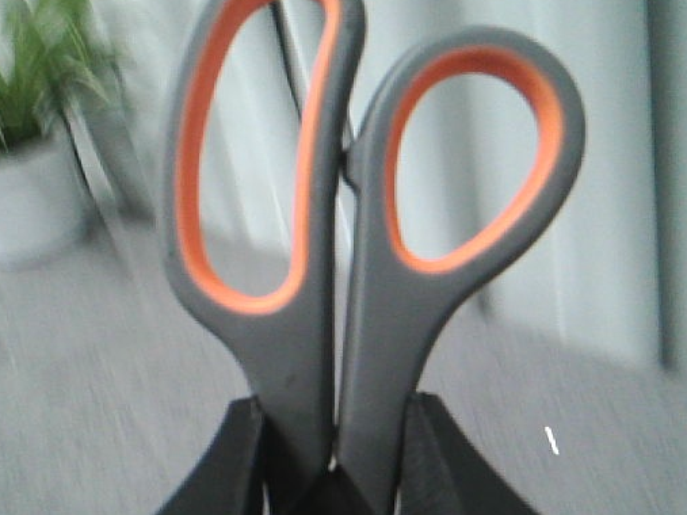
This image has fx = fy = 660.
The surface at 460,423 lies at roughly 465 millimeters from the camera.
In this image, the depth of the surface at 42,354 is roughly 656 millimeters.
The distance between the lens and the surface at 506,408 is 472 millimeters.
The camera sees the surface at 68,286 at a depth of 798 millimeters.
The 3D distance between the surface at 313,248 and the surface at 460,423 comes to 387 millimeters.
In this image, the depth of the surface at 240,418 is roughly 104 millimeters.
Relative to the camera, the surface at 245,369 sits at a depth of 107 millimeters.
